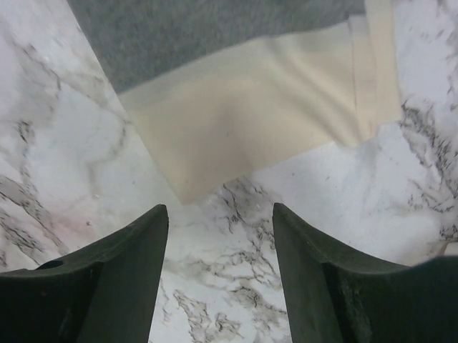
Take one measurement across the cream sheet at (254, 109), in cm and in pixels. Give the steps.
Physical size ≈ 15.2 cm
Opposite edges: (147, 146), (391, 63)
Size in pixels = √((391 - 147)² + (146 - 63)²) = 258 px
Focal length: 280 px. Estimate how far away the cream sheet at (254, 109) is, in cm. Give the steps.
Depth = focal length × physical size / size in pixels = 280 × 15.2 / 258 = 16.5 cm
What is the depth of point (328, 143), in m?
0.177
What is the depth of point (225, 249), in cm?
20.2
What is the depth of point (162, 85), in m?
0.155
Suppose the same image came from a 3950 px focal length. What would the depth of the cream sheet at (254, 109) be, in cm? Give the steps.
Depth = focal length × physical size / size in pixels = 3950 × 15.2 / 258 = 232.7 cm
